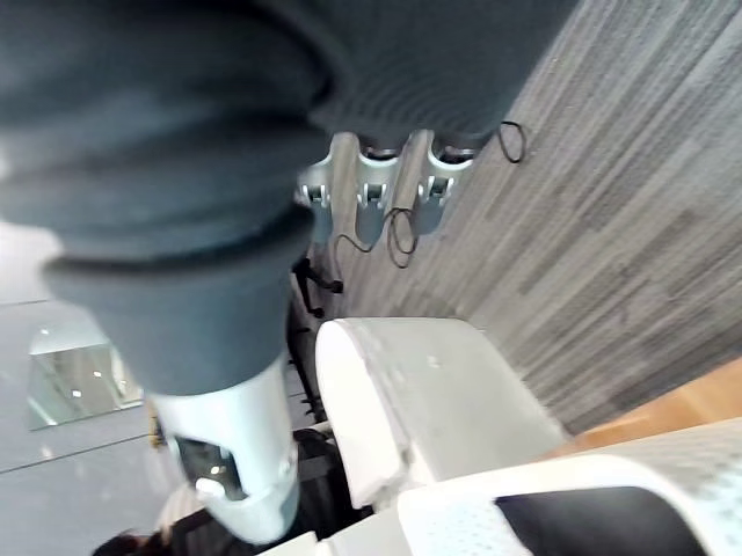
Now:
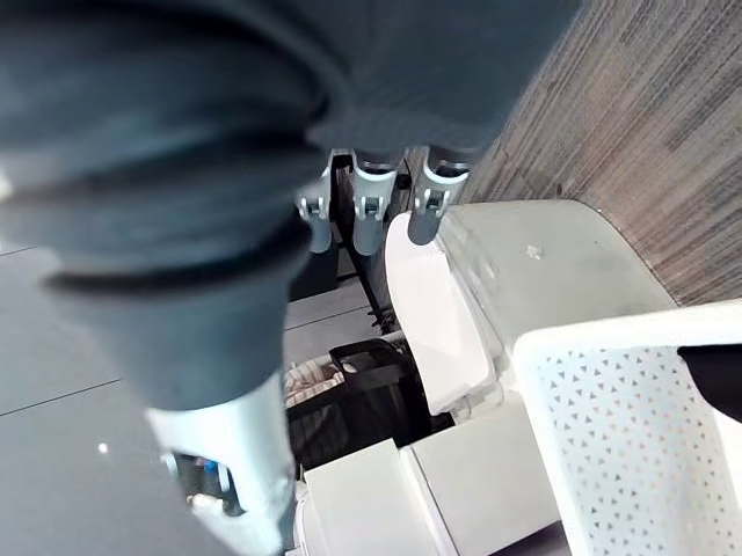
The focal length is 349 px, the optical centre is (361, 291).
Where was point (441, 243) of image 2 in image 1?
[360, 350]
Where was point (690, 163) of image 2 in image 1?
[535, 305]
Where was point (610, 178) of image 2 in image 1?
[488, 308]
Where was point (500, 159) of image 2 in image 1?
[410, 283]
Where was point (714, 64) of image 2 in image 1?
[543, 242]
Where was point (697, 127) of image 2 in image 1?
[537, 281]
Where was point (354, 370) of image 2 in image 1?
hidden
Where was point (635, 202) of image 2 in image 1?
[505, 327]
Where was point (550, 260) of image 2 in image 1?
[446, 369]
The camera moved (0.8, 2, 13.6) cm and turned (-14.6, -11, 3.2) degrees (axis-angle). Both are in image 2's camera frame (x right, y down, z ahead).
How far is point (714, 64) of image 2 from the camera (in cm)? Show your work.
In image 1: (543, 242)
Lens distortion: too large to triangulate
Depth ≈ 49.5 cm
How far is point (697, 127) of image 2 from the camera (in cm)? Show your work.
In image 1: (537, 281)
Lens distortion: too large to triangulate
Depth ≈ 54.3 cm
